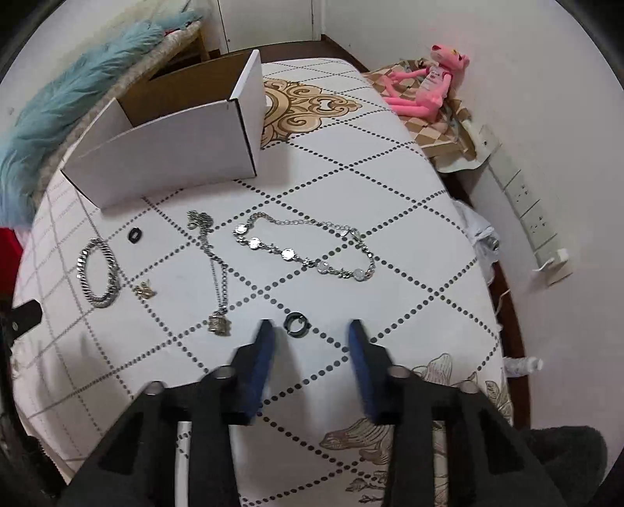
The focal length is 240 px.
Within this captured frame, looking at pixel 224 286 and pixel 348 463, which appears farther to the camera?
pixel 224 286

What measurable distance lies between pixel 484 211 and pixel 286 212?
26.47 inches

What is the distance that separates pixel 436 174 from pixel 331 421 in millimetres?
200

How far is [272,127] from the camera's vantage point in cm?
20.3

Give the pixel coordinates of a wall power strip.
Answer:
(530, 211)

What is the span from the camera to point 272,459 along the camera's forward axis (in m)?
0.101

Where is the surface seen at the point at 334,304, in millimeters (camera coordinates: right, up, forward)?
(14, -22, 136)

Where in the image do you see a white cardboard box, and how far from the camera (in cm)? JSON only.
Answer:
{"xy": [168, 160], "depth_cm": 14.4}

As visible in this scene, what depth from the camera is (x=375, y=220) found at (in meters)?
0.157

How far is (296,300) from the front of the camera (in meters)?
0.138

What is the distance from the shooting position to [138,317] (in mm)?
134

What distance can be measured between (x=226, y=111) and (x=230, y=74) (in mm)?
121

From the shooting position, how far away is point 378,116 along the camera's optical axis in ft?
0.685

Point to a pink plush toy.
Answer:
(425, 90)

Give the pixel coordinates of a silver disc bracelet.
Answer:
[308,250]

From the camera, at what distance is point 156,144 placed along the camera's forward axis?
127 mm

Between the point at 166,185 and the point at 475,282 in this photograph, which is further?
the point at 166,185

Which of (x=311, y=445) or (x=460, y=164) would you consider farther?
(x=460, y=164)

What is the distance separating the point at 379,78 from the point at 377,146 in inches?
27.93

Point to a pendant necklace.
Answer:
[217,273]

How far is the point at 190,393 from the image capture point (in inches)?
2.73

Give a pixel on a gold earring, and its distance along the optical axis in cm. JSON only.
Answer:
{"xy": [144, 291], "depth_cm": 14.1}

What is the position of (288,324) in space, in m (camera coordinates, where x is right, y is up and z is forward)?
(-0.012, -0.033, 0.132)
